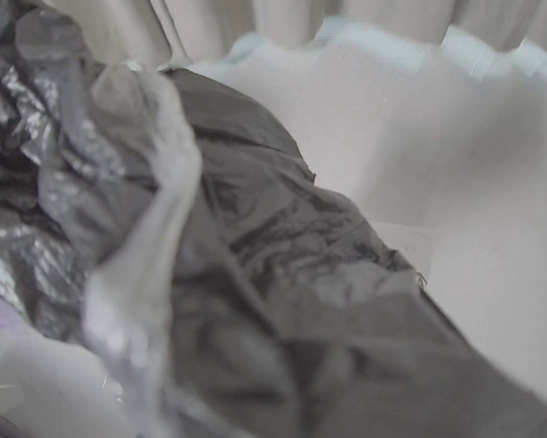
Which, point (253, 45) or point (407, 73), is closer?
point (407, 73)

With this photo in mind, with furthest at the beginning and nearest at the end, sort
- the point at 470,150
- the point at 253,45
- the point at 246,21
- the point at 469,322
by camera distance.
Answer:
the point at 253,45 → the point at 246,21 → the point at 470,150 → the point at 469,322

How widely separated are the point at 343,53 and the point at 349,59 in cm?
2.1

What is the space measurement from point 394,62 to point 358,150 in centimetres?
21.7

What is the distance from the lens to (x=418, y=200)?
0.28 metres

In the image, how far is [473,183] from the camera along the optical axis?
28.0 cm

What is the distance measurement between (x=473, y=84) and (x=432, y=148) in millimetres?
196

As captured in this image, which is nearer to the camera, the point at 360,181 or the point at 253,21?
the point at 360,181

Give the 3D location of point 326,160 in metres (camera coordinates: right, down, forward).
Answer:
(0.068, -0.073, 0.313)

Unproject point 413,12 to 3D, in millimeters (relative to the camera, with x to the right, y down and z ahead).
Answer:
(234, -317, 284)

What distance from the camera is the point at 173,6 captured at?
26.9 centimetres

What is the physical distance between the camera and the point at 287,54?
0.39 meters

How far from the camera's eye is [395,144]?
31.1 cm

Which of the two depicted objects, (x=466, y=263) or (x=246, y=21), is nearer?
(x=466, y=263)

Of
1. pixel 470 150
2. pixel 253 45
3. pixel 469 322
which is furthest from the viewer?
pixel 253 45

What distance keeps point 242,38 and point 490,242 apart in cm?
52.6

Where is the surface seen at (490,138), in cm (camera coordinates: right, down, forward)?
(33.3, -10.3, 29.7)

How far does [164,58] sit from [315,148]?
0.32 metres

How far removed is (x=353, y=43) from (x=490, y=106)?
0.28 meters

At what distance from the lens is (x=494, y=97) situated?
31.9cm

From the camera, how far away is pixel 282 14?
11.98 inches

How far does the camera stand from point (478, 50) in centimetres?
33.9

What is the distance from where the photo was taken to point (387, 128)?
320mm
